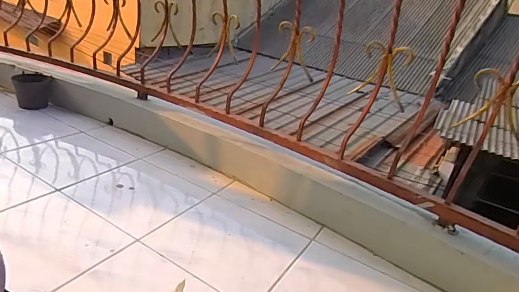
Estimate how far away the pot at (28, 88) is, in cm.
151.0
